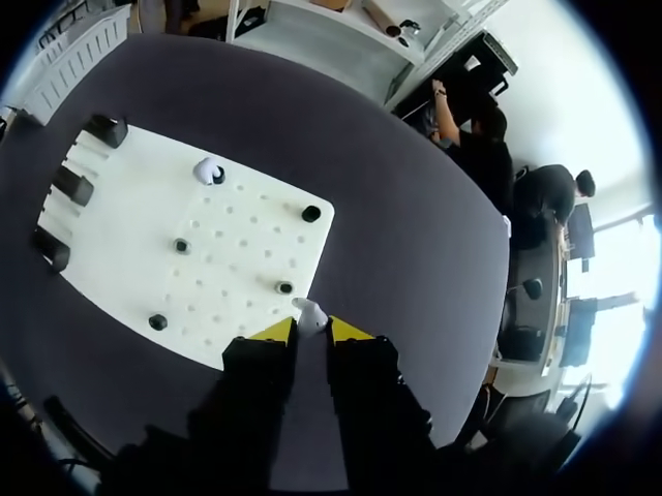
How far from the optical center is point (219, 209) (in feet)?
0.51

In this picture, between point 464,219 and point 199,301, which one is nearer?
point 199,301

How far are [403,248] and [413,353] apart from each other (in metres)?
0.12

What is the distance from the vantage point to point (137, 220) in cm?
12.9

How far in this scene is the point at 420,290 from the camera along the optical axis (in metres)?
0.21

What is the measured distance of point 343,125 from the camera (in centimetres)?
21.4

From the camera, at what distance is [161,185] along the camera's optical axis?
13.9cm

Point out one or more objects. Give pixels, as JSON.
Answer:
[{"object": "small white earbud", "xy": [308, 313]}]

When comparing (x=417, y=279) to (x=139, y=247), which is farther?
(x=417, y=279)

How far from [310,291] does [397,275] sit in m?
0.09

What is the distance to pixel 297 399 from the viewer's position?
152mm

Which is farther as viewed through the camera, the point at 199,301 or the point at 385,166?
the point at 385,166

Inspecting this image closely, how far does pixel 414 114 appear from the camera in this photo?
3.612ft

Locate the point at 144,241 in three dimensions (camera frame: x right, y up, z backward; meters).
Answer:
(-0.134, 0.000, -0.129)

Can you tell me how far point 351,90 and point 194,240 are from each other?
9.94 inches

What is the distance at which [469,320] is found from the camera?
0.780 ft

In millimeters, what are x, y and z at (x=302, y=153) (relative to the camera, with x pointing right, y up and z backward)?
(-15, 81, -191)

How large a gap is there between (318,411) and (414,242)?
19.6cm
